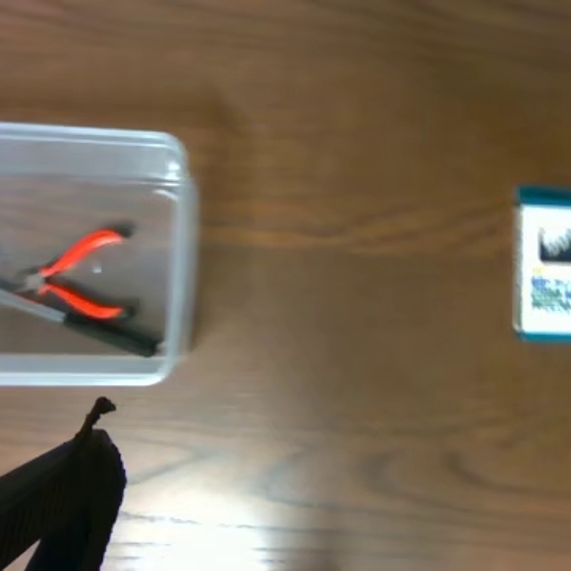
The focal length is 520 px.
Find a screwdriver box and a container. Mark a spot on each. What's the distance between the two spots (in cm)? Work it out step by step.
Screwdriver box: pixel (560, 216), depth ≈ 47.7 cm
Container: pixel (13, 184), depth ≈ 46.0 cm
Offset in the image plane ≈ 49.9 cm
Depth offset = 47.7 − 46.0 = 1.7 cm
Total distance = √(offset in the image plane² + depth offset²) = √(49.9² + 1.7²) = 49.9 cm
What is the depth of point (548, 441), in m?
0.48
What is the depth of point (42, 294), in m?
0.45
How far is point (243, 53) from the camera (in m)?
0.49
